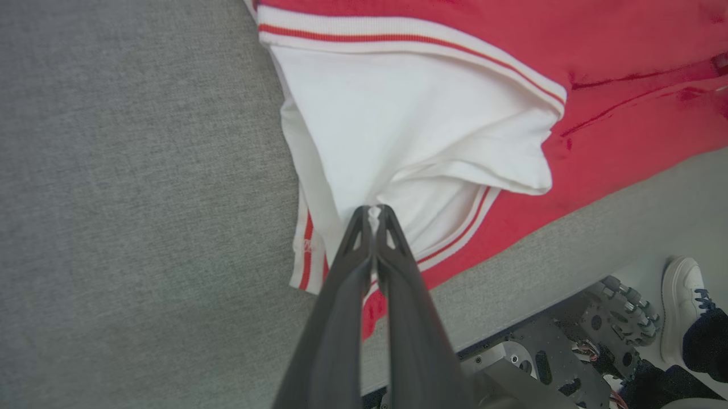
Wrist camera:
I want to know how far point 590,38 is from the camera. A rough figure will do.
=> Somewhere near 17 cm.
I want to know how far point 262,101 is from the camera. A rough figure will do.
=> Somewhere near 14 cm.
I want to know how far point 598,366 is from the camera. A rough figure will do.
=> Somewhere near 46 cm.
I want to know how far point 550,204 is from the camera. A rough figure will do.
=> Somewhere near 17 cm.
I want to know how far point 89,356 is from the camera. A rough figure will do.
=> Somewhere near 12 cm.
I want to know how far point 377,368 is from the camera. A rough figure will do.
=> Somewhere near 16 cm.
